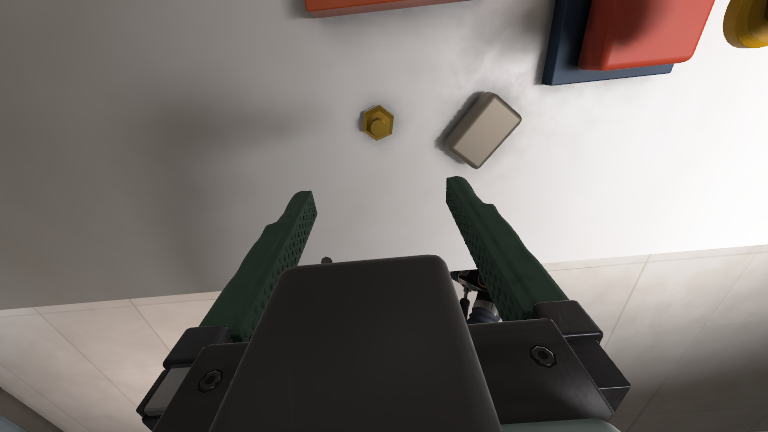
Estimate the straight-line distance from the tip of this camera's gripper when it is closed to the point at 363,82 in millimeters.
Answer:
259

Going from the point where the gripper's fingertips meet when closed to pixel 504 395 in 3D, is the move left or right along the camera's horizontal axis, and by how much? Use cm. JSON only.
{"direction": "right", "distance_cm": 2.4}

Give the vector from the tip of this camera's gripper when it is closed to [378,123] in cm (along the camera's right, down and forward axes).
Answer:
(-0.5, -10.8, 18.7)

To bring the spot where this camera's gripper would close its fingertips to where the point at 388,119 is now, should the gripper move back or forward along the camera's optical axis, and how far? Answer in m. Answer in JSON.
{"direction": "forward", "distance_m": 0.204}

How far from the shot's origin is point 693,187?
0.452m

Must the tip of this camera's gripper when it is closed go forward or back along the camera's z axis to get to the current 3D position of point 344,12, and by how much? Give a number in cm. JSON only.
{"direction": "forward", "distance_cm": 14.1}

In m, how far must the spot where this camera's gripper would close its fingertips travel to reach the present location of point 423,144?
0.265

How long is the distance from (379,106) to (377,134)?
40 millimetres

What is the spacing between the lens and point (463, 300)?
108.7cm

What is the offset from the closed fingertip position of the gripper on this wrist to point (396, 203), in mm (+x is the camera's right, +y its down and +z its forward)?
(23, -9, 288)

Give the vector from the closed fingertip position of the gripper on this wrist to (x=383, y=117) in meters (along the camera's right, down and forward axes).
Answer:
(0.002, -0.121, 0.202)

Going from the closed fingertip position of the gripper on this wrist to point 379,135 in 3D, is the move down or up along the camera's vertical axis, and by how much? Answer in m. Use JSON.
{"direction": "up", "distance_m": 0.095}

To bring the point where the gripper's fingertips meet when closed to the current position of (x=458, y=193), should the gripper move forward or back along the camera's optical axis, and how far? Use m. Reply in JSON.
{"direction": "back", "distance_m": 0.026}

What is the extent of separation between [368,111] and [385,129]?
0.127ft

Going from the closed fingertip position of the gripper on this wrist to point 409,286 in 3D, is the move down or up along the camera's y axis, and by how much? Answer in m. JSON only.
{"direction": "down", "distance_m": 0.023}

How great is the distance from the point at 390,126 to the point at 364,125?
0.118 feet

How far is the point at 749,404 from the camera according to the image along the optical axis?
2.369 metres

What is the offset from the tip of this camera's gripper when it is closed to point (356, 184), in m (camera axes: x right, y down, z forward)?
(-0.042, -0.038, 0.269)

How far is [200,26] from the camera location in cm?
33.1

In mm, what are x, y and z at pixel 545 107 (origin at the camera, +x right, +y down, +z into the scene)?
(228, -153, 385)
